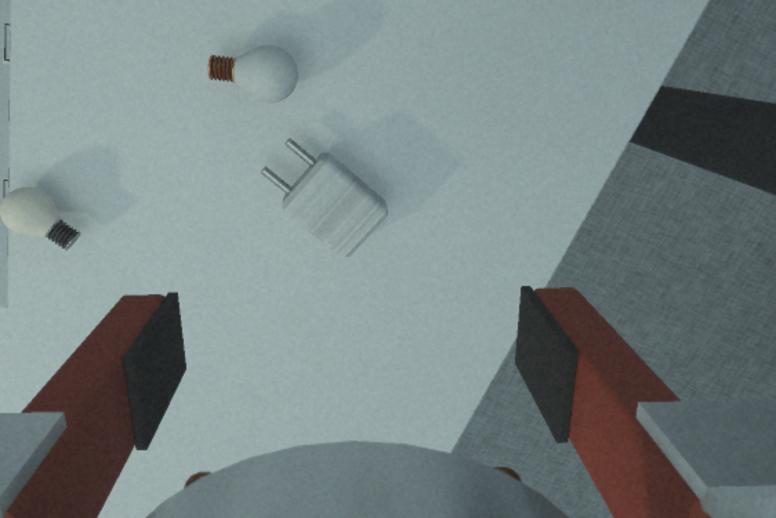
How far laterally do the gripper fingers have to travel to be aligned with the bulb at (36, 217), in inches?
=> left: 6.0 inches
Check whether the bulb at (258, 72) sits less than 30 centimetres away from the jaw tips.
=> yes
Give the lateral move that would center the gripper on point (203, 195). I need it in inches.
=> left: 3.0 inches
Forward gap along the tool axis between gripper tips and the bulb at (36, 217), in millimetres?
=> 130 millimetres
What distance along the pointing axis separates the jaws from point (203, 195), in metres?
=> 0.152 metres
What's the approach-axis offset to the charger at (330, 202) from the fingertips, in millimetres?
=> 133 millimetres
